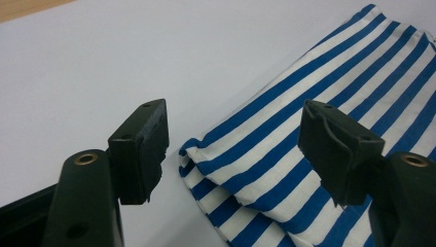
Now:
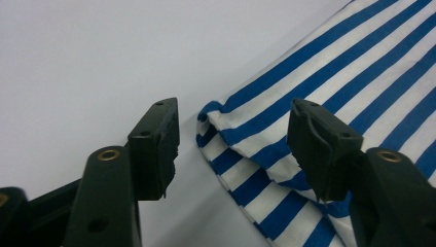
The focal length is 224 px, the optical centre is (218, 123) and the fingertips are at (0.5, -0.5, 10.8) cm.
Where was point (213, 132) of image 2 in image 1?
[192, 164]
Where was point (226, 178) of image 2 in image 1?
[204, 203]
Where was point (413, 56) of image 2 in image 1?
[363, 93]
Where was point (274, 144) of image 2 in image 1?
[242, 173]
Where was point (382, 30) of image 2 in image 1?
[336, 72]
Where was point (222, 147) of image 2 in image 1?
[200, 177]
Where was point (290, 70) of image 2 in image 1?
[258, 109]
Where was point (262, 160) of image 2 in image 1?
[231, 187]
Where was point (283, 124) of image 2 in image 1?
[252, 155]
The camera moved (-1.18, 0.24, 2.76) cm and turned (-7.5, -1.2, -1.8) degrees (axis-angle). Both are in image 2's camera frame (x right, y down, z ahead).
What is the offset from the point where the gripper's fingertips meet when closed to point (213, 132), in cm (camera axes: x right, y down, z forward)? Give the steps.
In image 1: (192, 164)
Lens distortion: small
With the camera's turn undone = (192, 164) rotated by (7.5, 1.2, 1.8) degrees = (196, 133)
Disparity in x = 196 - 213 = -17 px
Pixels from centre = 196 - 218 = -22 px
Depth = (focal length * move right - pixels from centre * move ahead) / disparity = (224 * (-1.18) - (-22) * 2.76) / (-17) = (-264.32 - (-60.72)) / (-17) = -203.6 / (-17) = 12.0 cm
Right of the camera = (x - centre x) * depth / focal length = (213 - 218) * 12.0 / 224 = -0.3 cm
Down from the camera = (y - centre y) * depth / focal length = (132 - 123) * 12.0 / 224 = 0.5 cm
From the fingertips = (right, down, depth) - fingertips = (-0.3, 0.5, 12.0) - (0.5, -0.5, 10.8) = (-0.8, 1.0, 1.2) cm
Between the fingers? maybe
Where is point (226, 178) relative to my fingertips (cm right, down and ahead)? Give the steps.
In image 1: (204, 203)
Lens distortion: small
With the camera's turn undone = (204, 203) rotated by (7.5, 1.2, 1.8) degrees = (207, 171)
Disparity in x = 207 - 226 = -19 px
Pixels from centre = 207 - 218 = -11 px
Depth = (focal length * move right - pixels from centre * move ahead) / disparity = (224 * (-1.18) - (-11) * 2.76) / (-19) = (-264.32 - (-30.36)) / (-19) = -233.96 / (-19) = 12.3 cm
Right of the camera = (x - centre x) * depth / focal length = (226 - 218) * 12.3 / 224 = 0.4 cm
Down from the camera = (y - centre y) * depth / focal length = (178 - 123) * 12.3 / 224 = 3.0 cm
From the fingertips = (right, down, depth) - fingertips = (0.4, 3.0, 12.3) - (0.5, -0.5, 10.8) = (-0.1, 3.5, 1.5) cm
Between the fingers? no
